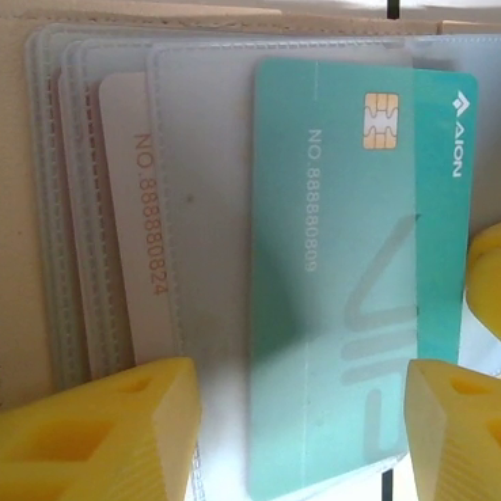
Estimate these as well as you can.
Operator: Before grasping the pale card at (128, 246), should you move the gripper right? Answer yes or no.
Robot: No
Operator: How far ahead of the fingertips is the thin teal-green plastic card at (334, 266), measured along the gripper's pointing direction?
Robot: 0.7 inches
